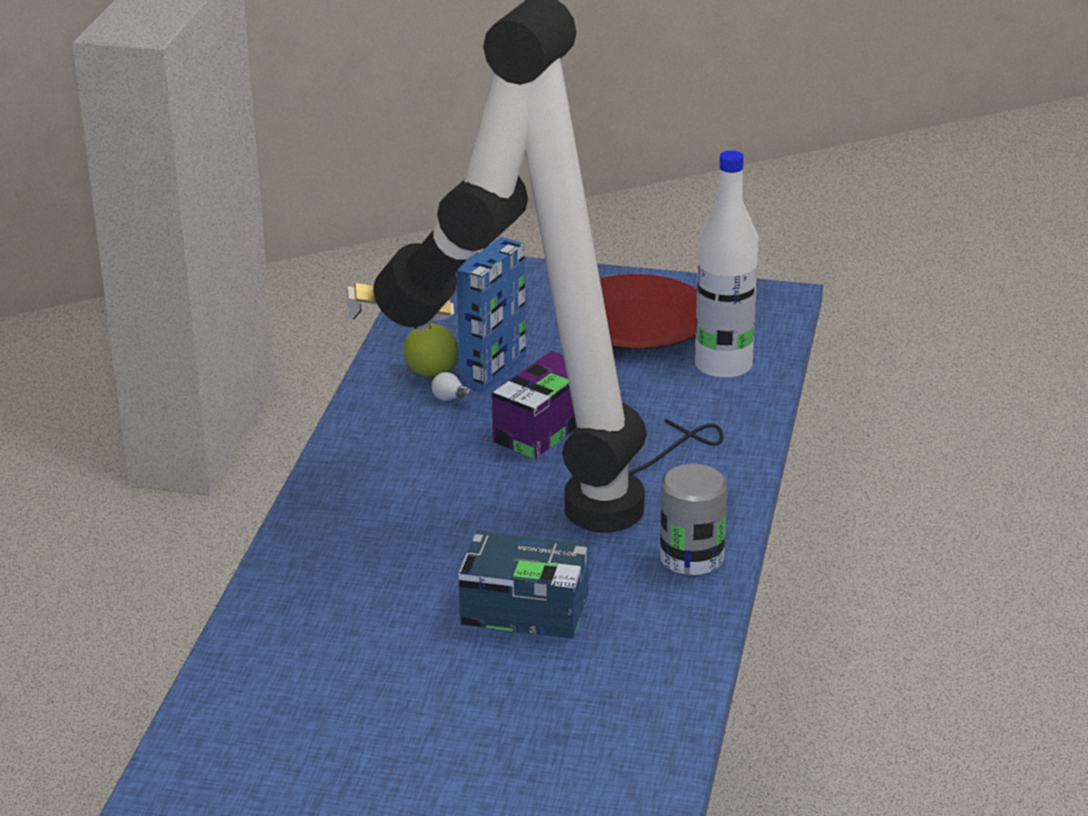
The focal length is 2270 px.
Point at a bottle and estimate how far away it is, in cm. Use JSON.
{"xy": [726, 278], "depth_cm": 288.2}
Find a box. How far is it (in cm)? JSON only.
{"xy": [524, 584], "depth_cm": 246.6}
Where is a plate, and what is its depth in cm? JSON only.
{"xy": [648, 309], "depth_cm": 310.5}
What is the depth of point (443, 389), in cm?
289.3
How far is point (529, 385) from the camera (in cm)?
280.3
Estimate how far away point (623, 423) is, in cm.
262.6
